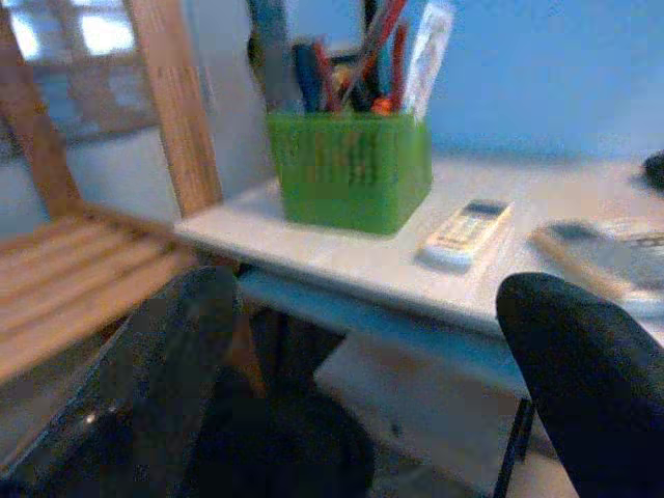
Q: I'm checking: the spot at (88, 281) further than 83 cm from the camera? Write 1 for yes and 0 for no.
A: 0
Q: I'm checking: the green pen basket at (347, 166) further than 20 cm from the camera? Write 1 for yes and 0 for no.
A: 1
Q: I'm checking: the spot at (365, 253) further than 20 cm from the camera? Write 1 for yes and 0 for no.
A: 1
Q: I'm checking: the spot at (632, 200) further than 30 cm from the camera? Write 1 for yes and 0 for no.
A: 1
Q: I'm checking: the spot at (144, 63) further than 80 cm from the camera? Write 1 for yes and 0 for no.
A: 0
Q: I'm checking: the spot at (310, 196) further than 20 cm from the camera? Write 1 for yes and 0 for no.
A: 1
